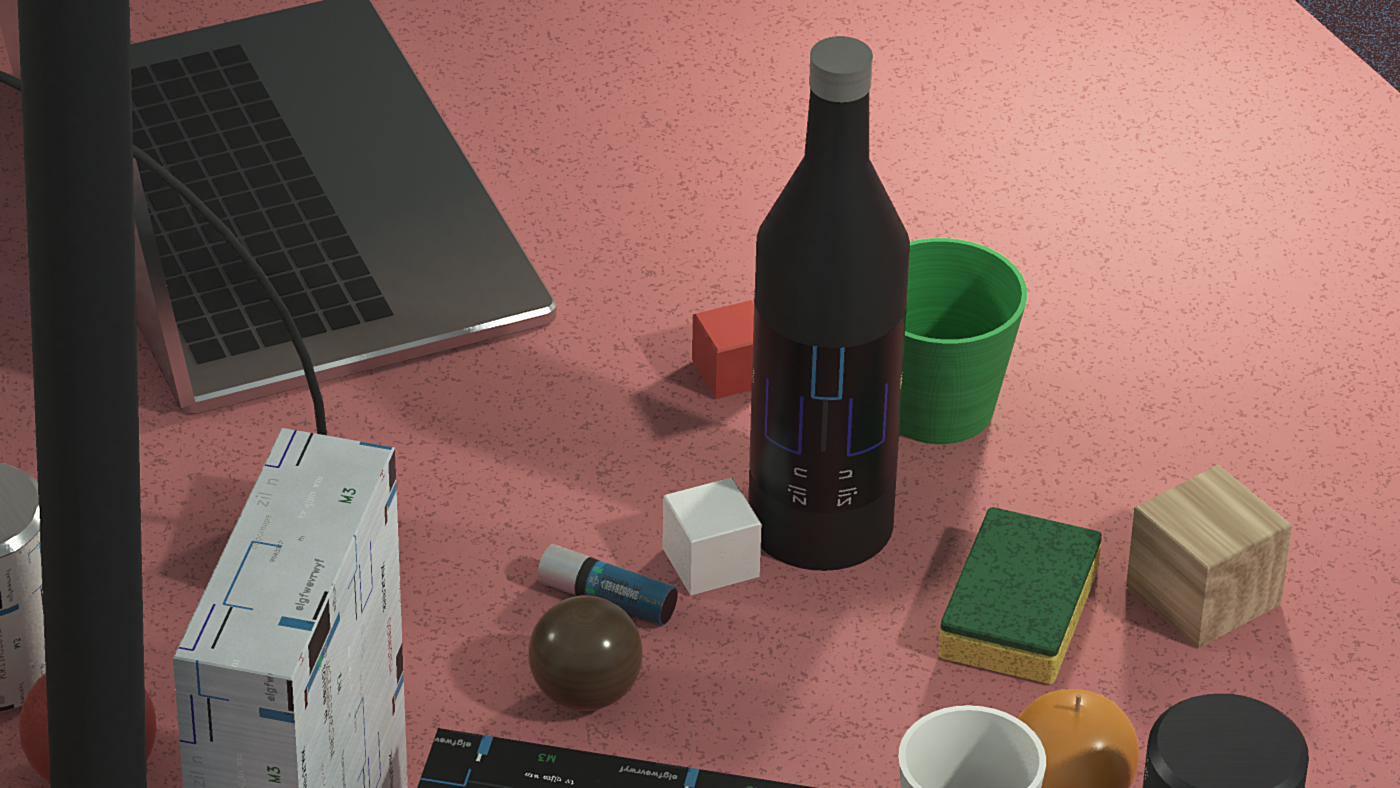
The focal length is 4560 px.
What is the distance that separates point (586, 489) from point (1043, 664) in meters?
0.271

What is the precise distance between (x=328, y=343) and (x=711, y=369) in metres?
0.207

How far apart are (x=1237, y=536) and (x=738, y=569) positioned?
0.833 ft

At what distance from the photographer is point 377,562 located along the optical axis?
2076 mm

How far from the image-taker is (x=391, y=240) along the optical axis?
2.520 m

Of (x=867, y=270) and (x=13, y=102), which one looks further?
(x=13, y=102)

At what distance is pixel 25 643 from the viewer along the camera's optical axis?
222.9 cm

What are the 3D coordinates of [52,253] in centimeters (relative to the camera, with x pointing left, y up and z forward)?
(24.9, 5.4, 175.6)

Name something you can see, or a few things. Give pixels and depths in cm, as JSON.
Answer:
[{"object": "ball", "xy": [585, 653], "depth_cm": 222.4}]

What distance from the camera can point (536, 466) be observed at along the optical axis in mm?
2399

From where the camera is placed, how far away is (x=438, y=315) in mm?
2472

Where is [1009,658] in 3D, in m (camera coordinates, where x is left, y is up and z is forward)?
(-0.154, -0.132, 2.276)

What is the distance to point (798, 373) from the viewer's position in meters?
2.258

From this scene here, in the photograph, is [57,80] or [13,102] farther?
[13,102]

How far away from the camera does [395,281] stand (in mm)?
2493

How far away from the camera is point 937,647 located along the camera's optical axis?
2300mm

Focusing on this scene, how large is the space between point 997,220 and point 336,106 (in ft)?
1.261
